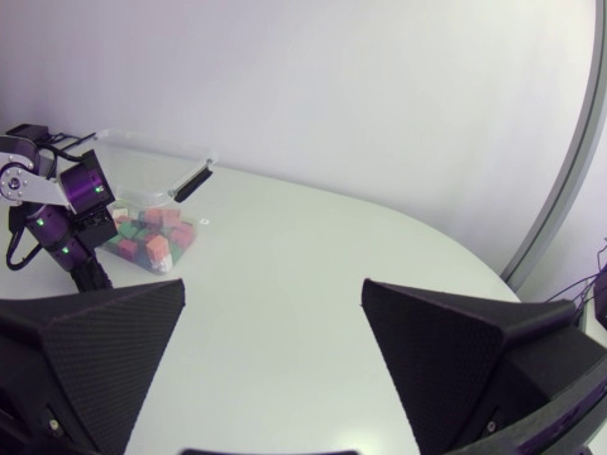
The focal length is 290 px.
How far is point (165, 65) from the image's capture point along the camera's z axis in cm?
65.4

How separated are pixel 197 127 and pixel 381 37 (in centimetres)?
55.9

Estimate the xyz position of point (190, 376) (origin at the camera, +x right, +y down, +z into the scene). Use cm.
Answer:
(-14.3, 19.7, 32.0)

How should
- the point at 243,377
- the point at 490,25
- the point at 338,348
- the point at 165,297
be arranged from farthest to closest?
the point at 490,25 > the point at 338,348 > the point at 243,377 > the point at 165,297

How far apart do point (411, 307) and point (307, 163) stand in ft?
2.405

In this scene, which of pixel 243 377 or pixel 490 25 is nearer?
pixel 243 377

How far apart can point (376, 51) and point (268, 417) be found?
29.45 inches

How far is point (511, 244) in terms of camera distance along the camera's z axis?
81.8cm

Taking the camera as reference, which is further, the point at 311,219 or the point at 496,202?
the point at 496,202

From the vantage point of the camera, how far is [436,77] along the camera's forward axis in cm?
59.2

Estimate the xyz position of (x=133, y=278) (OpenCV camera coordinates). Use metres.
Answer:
(-0.284, 0.090, 0.419)

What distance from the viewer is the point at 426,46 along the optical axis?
55.1 cm

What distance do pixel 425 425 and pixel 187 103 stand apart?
0.852 metres

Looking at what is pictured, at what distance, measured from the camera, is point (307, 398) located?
33.1 centimetres

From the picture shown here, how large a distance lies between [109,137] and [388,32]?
67.8 cm

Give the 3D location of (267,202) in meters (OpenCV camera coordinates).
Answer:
(-0.087, -0.060, 0.692)

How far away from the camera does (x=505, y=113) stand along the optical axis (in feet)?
1.961

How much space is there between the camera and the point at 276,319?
1.411ft

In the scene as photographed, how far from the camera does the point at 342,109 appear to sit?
68.0cm

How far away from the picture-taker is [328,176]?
792mm

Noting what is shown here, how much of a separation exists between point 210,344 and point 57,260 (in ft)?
0.783

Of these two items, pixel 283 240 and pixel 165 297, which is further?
pixel 283 240

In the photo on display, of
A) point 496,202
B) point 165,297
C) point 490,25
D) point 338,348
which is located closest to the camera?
point 165,297
